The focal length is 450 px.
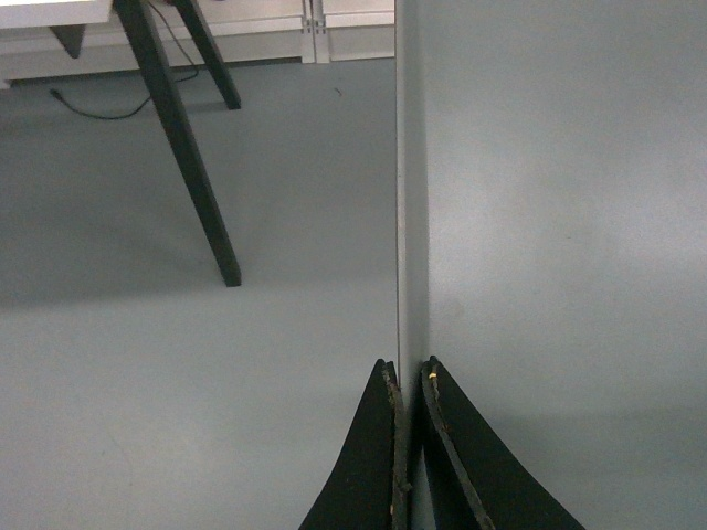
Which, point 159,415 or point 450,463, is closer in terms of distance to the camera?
point 450,463

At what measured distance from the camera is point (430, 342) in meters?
0.11

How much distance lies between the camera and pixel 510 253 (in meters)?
0.12

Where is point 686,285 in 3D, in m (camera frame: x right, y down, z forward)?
(0.083, 0.003, 0.115)

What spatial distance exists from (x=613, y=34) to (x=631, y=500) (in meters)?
0.13

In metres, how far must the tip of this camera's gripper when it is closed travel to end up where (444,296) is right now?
0.03

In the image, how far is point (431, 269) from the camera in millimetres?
116

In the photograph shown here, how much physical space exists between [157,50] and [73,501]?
84.4 centimetres

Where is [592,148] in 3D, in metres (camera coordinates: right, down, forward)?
(0.063, -0.035, 0.124)

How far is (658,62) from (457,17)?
0.195 ft

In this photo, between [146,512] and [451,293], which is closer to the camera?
[451,293]

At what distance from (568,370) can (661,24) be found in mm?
107

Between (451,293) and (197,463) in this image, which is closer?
(451,293)

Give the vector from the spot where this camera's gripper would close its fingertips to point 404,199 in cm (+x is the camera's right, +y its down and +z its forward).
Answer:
(0.1, -4.0, 0.5)

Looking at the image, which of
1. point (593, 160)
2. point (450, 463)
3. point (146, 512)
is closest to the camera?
point (450, 463)

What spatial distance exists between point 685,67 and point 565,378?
97 millimetres

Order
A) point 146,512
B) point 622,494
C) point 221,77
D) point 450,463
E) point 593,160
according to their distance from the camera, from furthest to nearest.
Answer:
point 221,77 > point 146,512 > point 593,160 > point 622,494 > point 450,463

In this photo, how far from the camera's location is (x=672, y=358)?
0.360 feet

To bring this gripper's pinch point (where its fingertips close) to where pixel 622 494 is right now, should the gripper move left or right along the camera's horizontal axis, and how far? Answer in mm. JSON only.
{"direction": "right", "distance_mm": 49}

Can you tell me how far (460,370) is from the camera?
11.0cm

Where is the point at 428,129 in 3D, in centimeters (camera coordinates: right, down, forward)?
(1.8, -4.0, 12.6)

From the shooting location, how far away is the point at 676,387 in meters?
0.11

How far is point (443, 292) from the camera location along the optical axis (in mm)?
114

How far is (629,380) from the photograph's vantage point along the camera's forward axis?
0.11 m

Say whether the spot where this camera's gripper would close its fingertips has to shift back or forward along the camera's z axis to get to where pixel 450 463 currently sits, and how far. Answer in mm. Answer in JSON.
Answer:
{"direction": "back", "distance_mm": 26}

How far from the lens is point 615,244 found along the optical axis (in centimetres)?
11.7

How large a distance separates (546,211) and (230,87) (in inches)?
49.17
